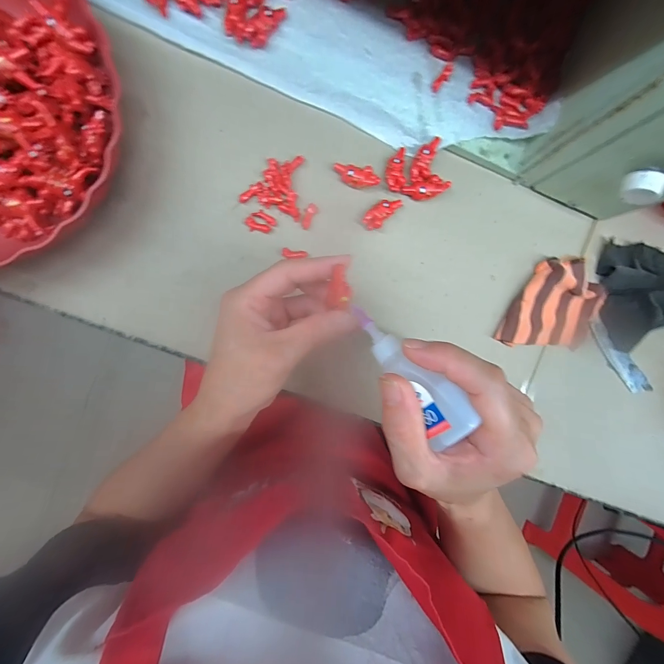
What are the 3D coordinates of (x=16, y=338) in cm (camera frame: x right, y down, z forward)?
(-100.1, 2.1, 100.1)

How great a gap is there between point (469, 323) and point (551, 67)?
9.24 inches

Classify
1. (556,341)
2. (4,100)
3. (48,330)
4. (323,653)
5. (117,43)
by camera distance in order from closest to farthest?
1. (323,653)
2. (4,100)
3. (117,43)
4. (556,341)
5. (48,330)

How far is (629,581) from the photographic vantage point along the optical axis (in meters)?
1.122

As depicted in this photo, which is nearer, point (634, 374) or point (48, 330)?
point (634, 374)

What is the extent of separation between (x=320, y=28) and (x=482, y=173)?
192 mm

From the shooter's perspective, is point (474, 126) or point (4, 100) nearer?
point (4, 100)

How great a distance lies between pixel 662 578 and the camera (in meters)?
1.005

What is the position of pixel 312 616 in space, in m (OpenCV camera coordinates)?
(-0.011, 0.161, 0.178)

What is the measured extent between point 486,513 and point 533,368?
170 mm

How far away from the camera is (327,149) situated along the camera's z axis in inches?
11.55

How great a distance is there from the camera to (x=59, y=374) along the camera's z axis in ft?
4.091

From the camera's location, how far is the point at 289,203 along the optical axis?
0.927 feet

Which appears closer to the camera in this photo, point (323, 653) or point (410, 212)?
point (323, 653)

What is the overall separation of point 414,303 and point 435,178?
0.116m

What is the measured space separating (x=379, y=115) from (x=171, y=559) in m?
0.376

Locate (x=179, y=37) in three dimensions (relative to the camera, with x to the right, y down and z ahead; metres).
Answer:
(-0.127, -0.247, 0.264)

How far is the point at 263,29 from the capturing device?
25.5cm

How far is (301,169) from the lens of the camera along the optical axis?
0.291 m

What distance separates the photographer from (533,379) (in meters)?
0.330

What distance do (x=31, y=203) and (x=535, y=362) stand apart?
468 mm

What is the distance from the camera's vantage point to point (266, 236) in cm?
28.9

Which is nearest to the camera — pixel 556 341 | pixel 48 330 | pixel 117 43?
pixel 117 43
